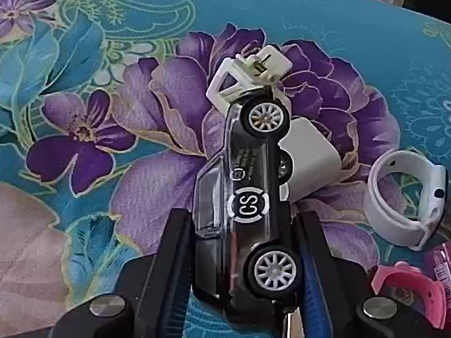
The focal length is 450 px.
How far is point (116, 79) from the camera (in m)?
0.296
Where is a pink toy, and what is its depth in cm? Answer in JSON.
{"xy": [405, 283], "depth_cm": 20.9}
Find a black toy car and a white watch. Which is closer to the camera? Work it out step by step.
Black toy car: at (248, 272), depth: about 10.1 cm
White watch: at (401, 230), depth: about 22.1 cm
Depths: 10.1 < 22.1
Closer to the camera: black toy car
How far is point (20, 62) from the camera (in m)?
0.295
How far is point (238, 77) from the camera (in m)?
0.272
